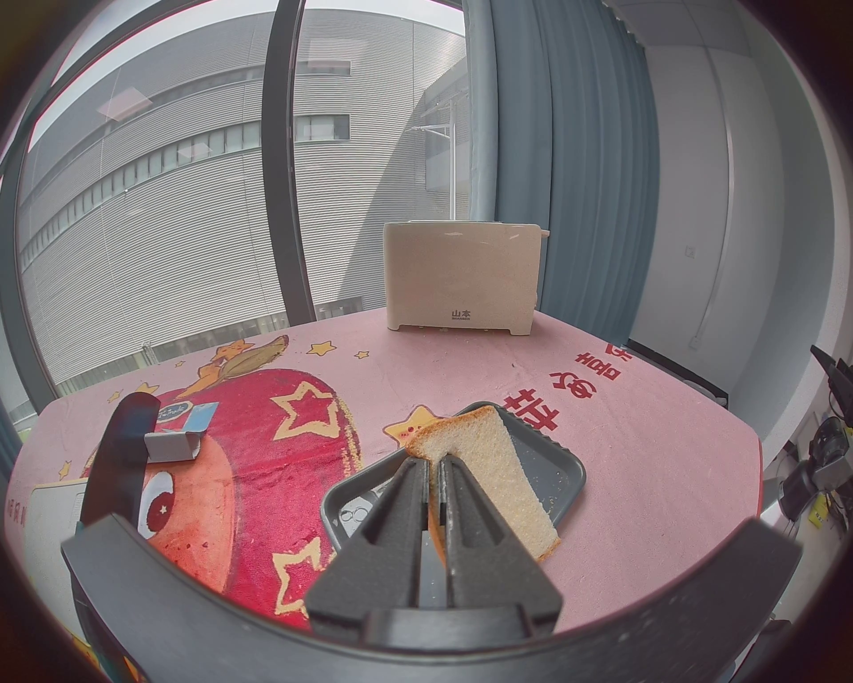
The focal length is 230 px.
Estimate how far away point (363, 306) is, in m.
0.789
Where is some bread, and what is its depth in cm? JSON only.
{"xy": [475, 437], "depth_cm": 8.7}
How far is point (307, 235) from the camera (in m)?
0.604
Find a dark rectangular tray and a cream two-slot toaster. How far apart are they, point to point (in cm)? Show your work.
Dark rectangular tray: pixel (555, 473), depth ≈ 14.1 cm
Cream two-slot toaster: pixel (451, 274), depth ≈ 31.0 cm
Difference in the image plane ≈ 19.7 cm
Depth difference = 31.0 - 14.1 = 16.9 cm
Total distance = sqrt(difference in the image plane^2 + depth difference^2) = sqrt(19.7^2 + 16.9^2) = 26.0 cm
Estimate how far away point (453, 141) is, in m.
0.633
